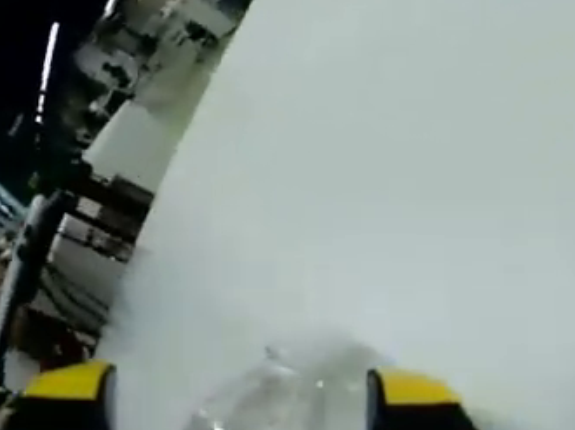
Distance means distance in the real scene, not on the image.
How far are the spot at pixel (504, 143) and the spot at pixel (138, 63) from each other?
Approximately 5.915 m
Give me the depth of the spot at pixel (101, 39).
Approximately 4.615 m
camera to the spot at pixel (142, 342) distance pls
Approximately 0.327 m
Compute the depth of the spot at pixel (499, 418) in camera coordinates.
Approximately 0.098 m
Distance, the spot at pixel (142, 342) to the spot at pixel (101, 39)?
Approximately 5.786 m
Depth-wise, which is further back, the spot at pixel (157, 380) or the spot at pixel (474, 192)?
The spot at pixel (157, 380)
